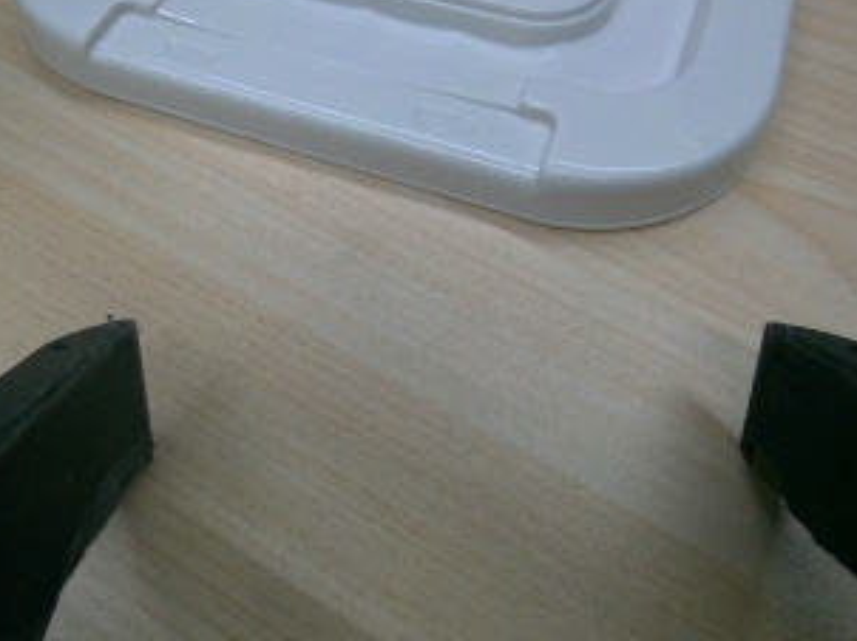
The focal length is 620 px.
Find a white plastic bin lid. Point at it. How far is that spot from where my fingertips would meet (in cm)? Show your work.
Where the fingertips would meet: pixel (439, 336), depth: about 11.2 cm
White plastic bin lid: pixel (551, 89), depth: about 11.4 cm
Ahead = object depth - fingertip depth = 11.4 - 11.2 = 0.2 cm
Right of the fingertips: about 2.1 cm
Down from the fingertips: about -4.6 cm
Straight-line distance = sqrt(ahead^2 + right^2 + down^2) = sqrt(0.2^2 + 2.1^2 + (-4.6)^2) = 5.1 cm
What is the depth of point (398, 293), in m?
0.109
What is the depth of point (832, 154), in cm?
12.3
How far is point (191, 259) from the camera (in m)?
0.112
